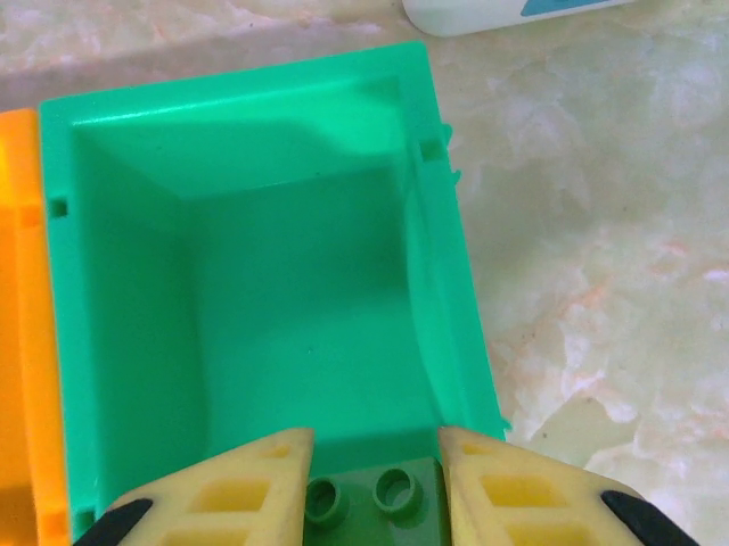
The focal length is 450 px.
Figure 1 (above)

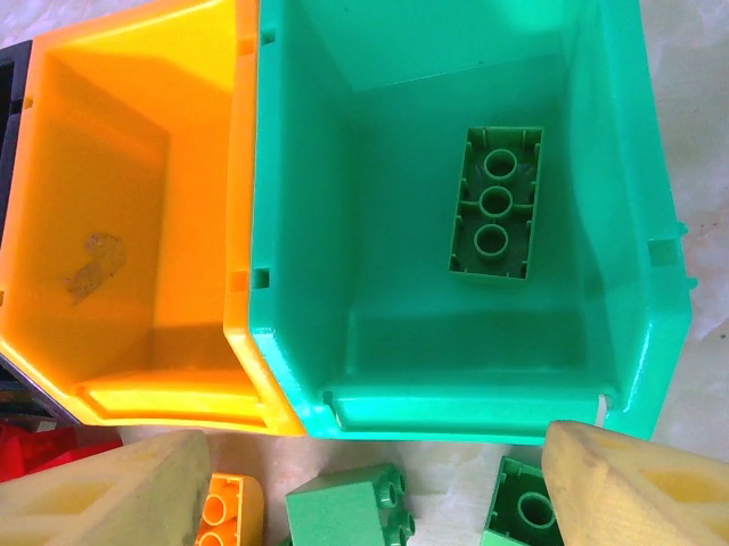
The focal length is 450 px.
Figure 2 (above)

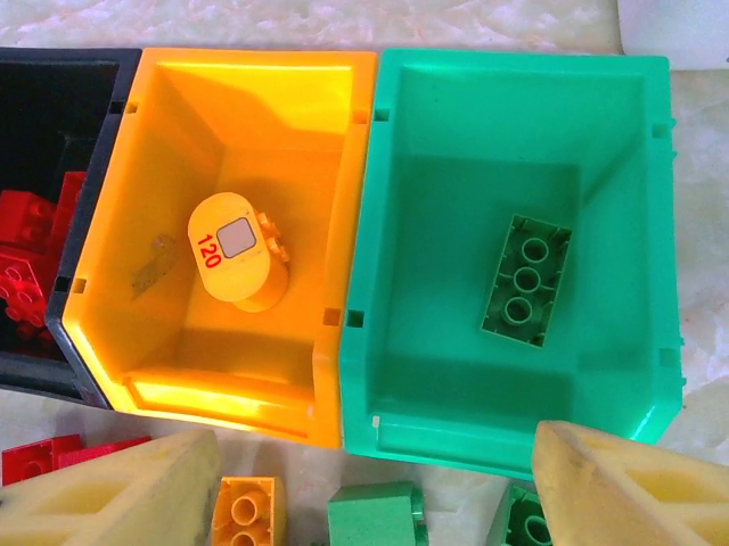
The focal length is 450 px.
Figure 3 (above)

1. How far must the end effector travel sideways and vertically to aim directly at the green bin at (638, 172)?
right: 10.8 cm; up: 3.5 cm
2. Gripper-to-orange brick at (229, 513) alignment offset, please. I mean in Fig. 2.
left: 6.4 cm; down: 10.8 cm
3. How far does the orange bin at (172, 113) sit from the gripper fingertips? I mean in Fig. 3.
approx. 21.2 cm
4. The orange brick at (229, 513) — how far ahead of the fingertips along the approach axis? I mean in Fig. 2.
approx. 6.5 cm
